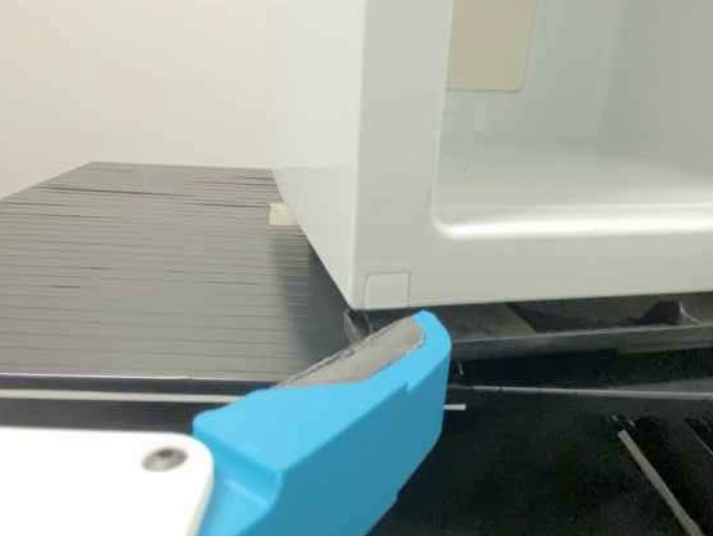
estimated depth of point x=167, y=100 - 0.862 m
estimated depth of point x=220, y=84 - 0.858 m
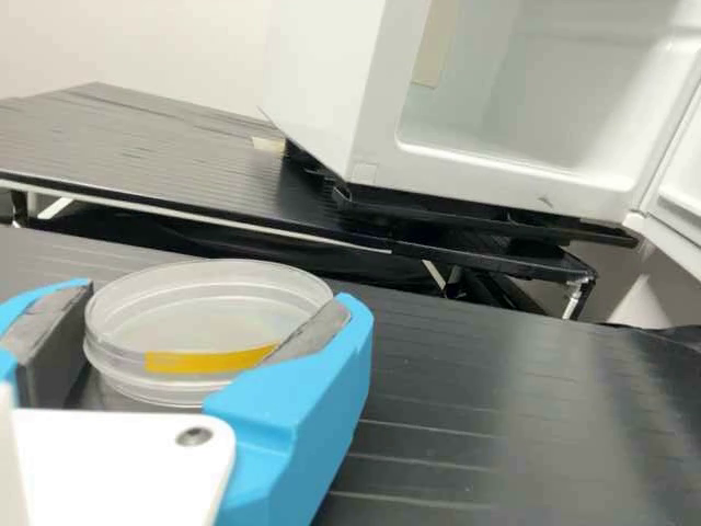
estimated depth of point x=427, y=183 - 0.381 m
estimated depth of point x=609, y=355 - 0.253 m
